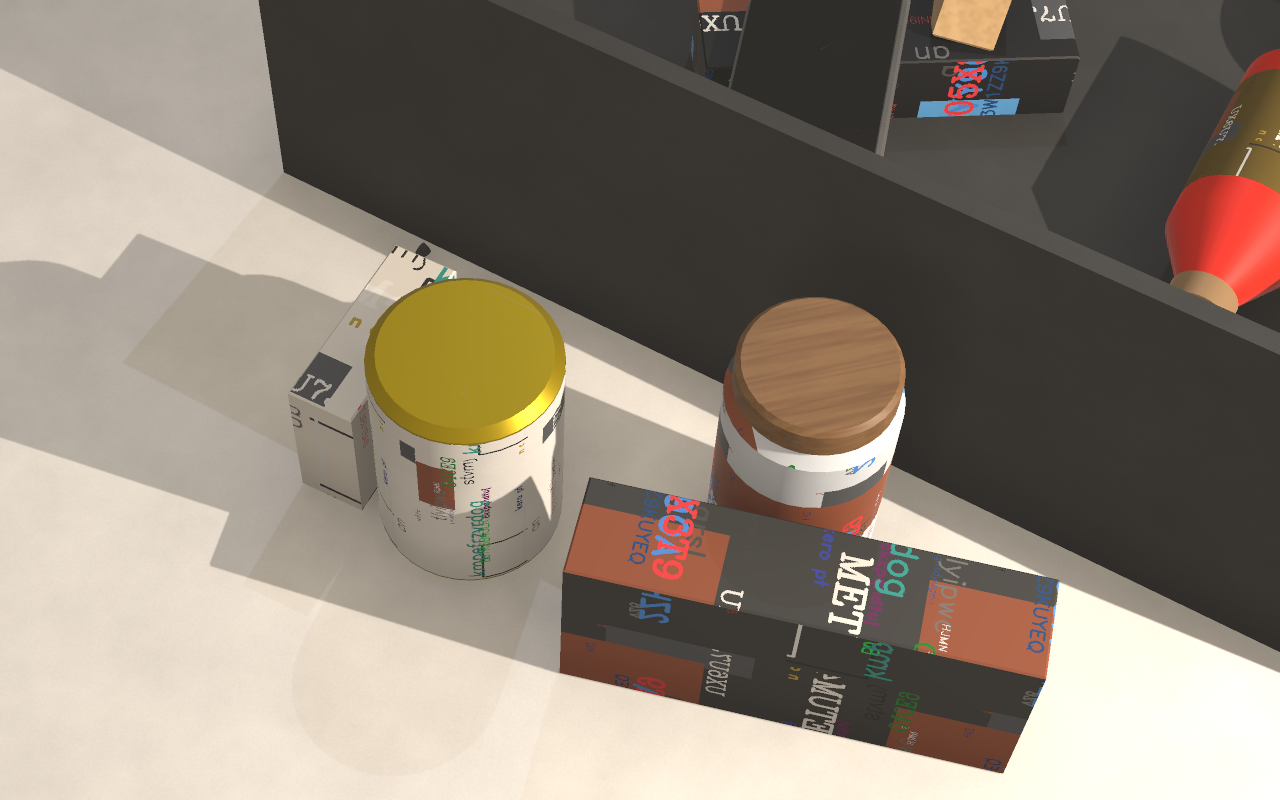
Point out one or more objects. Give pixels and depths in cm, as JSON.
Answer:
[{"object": "jar", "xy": [810, 416], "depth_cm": 74.8}, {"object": "can", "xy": [467, 426], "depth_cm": 76.9}]

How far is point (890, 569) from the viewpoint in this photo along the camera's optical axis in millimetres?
775

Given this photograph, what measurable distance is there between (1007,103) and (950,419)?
21.0cm

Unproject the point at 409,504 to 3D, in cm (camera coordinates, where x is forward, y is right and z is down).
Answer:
(81.8, -8.8, 4.0)

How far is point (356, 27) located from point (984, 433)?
29.7cm

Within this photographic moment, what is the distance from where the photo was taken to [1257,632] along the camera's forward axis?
855mm

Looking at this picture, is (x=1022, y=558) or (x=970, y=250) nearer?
(x=970, y=250)

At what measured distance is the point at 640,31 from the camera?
1022mm

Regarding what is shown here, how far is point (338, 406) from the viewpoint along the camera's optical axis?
0.821 meters

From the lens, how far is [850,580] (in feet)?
2.532

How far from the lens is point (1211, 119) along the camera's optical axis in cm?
100.7

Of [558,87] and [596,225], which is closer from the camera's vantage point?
[558,87]

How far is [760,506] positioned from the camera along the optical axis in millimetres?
789

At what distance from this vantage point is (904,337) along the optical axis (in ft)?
2.714

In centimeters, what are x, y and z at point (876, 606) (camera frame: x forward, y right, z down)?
(76.6, 8.4, 7.4)

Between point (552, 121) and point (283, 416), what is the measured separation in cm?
17.4

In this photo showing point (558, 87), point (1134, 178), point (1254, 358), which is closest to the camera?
point (1254, 358)

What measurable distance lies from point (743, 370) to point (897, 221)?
81mm
